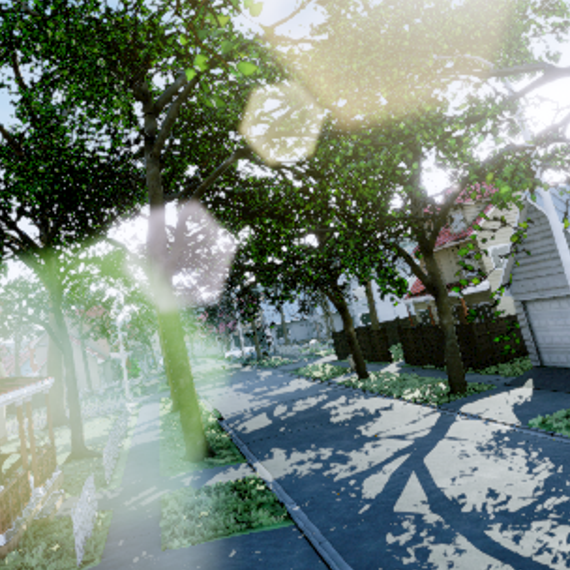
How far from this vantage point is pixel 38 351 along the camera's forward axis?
6845 cm

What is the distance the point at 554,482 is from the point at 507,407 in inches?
297

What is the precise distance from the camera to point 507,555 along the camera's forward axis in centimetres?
1033

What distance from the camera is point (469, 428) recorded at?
1899cm

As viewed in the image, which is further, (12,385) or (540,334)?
(540,334)

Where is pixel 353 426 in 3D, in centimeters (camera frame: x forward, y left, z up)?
(2251, -226, -471)

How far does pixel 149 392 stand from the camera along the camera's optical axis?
2185 inches

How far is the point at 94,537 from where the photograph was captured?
14832 millimetres

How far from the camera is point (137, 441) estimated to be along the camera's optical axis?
27.9m

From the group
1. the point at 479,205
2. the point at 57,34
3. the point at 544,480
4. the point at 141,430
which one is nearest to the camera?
the point at 544,480

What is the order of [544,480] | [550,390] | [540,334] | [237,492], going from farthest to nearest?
[540,334], [550,390], [237,492], [544,480]

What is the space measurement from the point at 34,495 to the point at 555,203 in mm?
19058

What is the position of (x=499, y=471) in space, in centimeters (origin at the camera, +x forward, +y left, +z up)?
(1447, -459, -388)

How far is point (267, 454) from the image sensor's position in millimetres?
20779

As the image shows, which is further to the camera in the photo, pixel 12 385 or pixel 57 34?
pixel 12 385

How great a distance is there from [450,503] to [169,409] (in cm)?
2735

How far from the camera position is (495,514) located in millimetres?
12041

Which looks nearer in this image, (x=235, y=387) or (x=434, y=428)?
(x=434, y=428)

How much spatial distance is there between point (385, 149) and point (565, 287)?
14.0 meters

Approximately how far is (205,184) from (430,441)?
34.1 feet

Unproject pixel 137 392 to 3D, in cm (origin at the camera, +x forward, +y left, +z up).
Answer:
(5729, 1391, -951)

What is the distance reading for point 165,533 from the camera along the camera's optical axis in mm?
13756

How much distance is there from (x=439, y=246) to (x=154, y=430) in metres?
20.6
